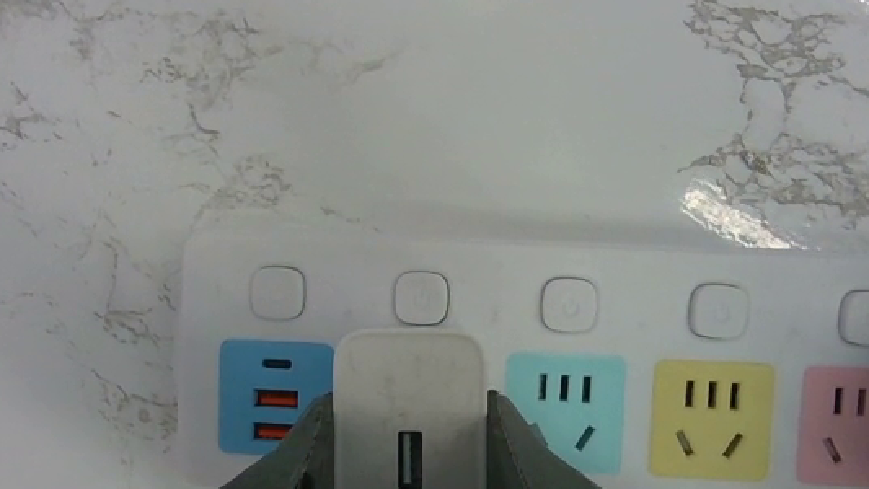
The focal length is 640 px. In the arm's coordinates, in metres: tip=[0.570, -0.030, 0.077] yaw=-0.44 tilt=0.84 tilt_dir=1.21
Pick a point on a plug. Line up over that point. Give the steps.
Plug: at (410, 398)
Where the gripper would land: (418, 410)
Offset right in the picture: about 0.000 m
Offset up in the picture: about 0.005 m
Picture right, in the arm's axes = (cos(yaw), sin(yaw)) = (cos(-0.44), sin(-0.44)) = (0.905, -0.426)
Picture up, in the arm's axes = (-sin(yaw), cos(yaw)) = (0.426, 0.905)
Move = offset right * picture right + offset up * picture up = 0.000 * (0.905, -0.426) + 0.005 * (0.426, 0.905) = (0.002, 0.005) m
Goal = tip + move = (0.570, -0.030) + (0.002, 0.005) = (0.572, -0.025) m
Length of the move = sqrt(0.002^2 + 0.005^2) = 0.005 m
Lined up already (within 0.02 m)? 0.005 < 0.02, so yes
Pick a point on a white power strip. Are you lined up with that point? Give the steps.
White power strip: at (729, 463)
Where the gripper would land: (418, 410)
Offset right in the picture: about 0.086 m
Offset up in the picture: about -0.023 m
Picture right, in the arm's axes = (cos(yaw), sin(yaw)) = (cos(-0.44), sin(-0.44)) = (0.905, -0.426)
Picture up, in the arm's axes = (-sin(yaw), cos(yaw)) = (0.426, 0.905)
Move = offset right * picture right + offset up * picture up = 0.086 * (0.905, -0.426) + (-0.023) * (0.426, 0.905) = (0.068, -0.057) m
Goal = tip + move = (0.570, -0.030) + (0.068, -0.057) = (0.638, -0.087) m
Length of the move = sqrt(0.068^2 + (-0.057)^2) = 0.089 m
Lined up (within 0.02 m)? 0.089 >= 0.02, so no
